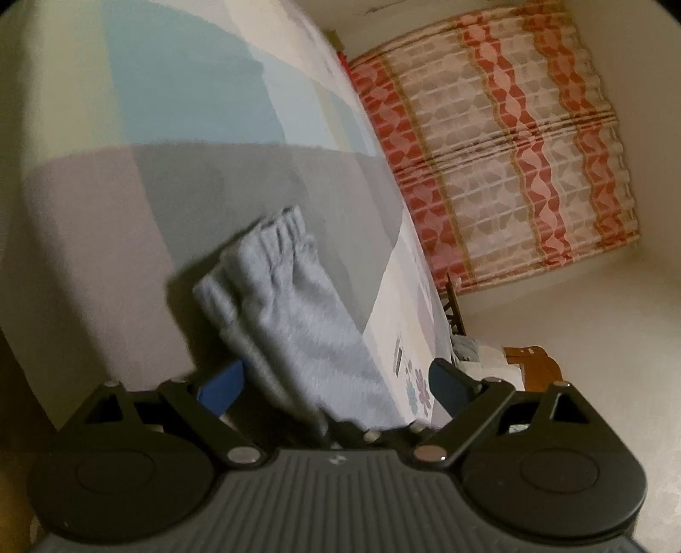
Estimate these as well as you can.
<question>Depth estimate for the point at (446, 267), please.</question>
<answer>263 cm</answer>
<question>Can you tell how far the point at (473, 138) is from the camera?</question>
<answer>216 cm</answer>
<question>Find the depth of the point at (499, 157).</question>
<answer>217 cm</answer>
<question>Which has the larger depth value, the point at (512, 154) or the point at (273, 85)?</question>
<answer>The point at (512, 154)</answer>
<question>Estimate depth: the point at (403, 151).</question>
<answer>234 cm</answer>
